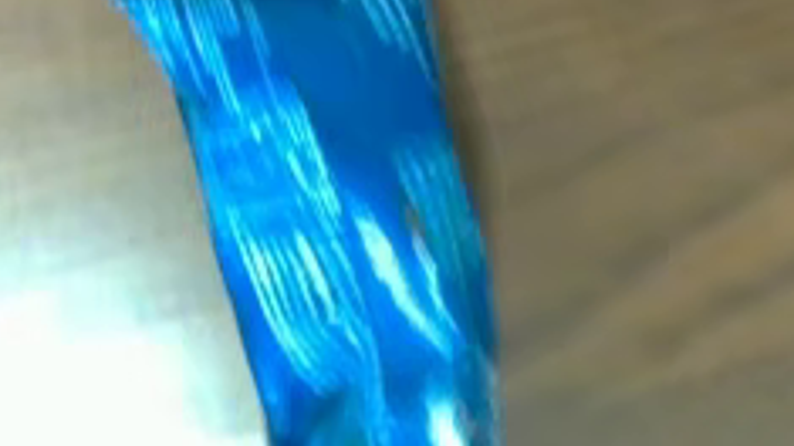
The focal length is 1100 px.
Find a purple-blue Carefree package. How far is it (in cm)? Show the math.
Pixel: (275, 1)
Opposite edges: (238, 321), (485, 263)
Span in the image = √((485 - 238)² + (321 - 263)²) = 254 px
True span ≈ 5.0 cm
Distance from the camera = focal length × true span / span in the image = 1100 × 5.0 / 254 = 21.7 cm
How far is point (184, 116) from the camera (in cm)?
20.6
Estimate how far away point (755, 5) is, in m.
0.246
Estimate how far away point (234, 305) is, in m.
0.217
